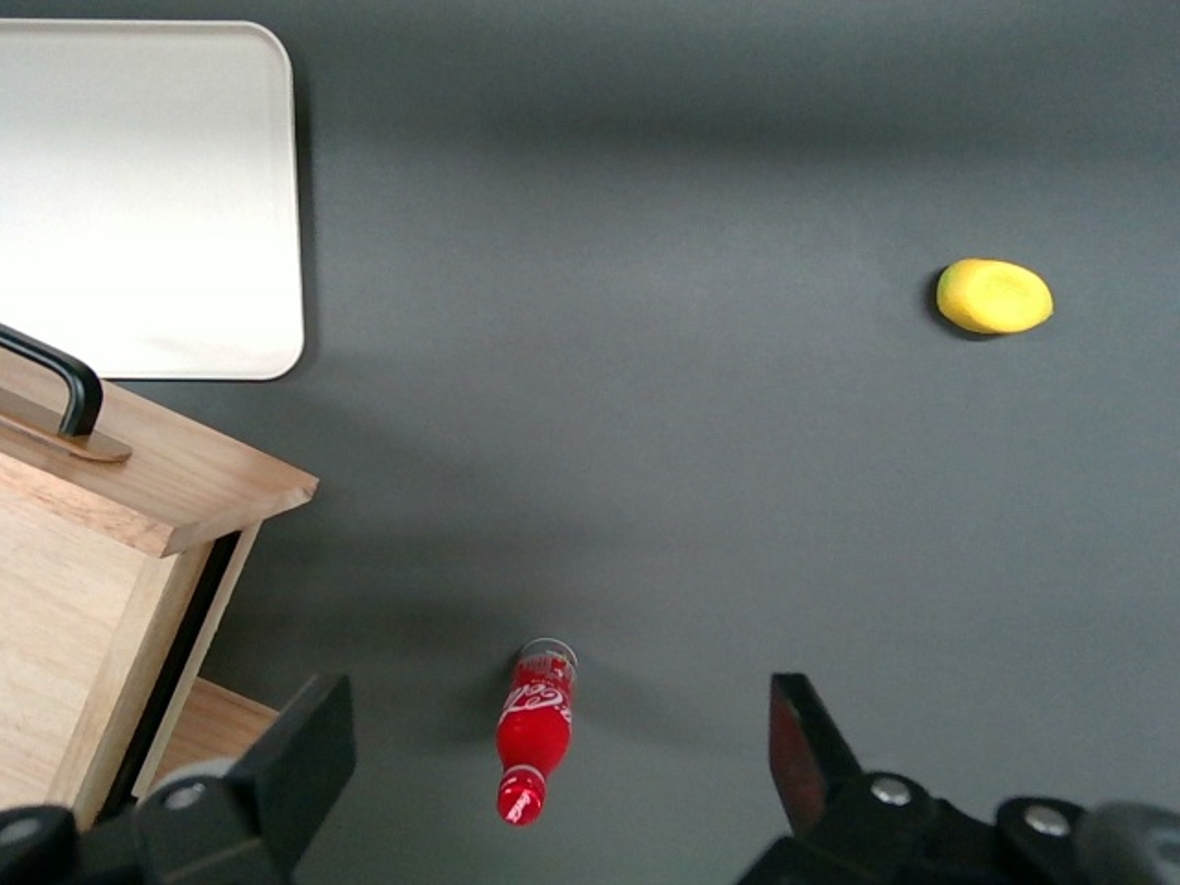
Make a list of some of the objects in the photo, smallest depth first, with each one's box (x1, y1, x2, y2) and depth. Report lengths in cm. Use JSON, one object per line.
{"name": "wooden box", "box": [0, 350, 317, 826], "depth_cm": 38.5}
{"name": "red soda bottle", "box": [496, 638, 577, 826], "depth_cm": 47.9}
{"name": "yellow lemon", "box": [937, 258, 1053, 334], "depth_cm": 52.7}
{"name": "white tray", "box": [0, 20, 304, 380], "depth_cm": 56.1}

